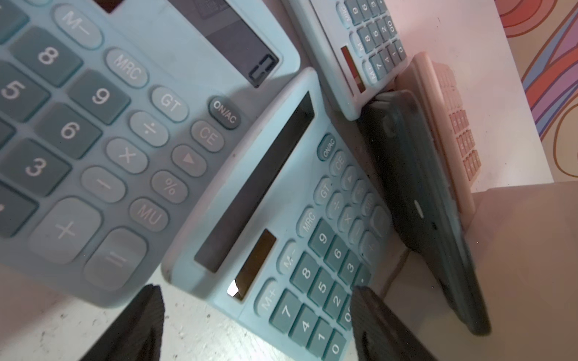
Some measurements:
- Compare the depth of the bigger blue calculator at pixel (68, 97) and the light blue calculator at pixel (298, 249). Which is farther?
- The light blue calculator, by depth.
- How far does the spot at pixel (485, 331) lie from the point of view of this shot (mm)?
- Its depth is about 133mm.
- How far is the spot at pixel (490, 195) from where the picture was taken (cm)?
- Maybe 22.5cm.
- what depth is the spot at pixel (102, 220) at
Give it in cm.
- That's 9.9cm.
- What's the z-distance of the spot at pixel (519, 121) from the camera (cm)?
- Roughly 41.9cm.
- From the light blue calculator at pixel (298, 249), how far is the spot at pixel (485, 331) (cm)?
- Roughly 9.5cm in a straight line.
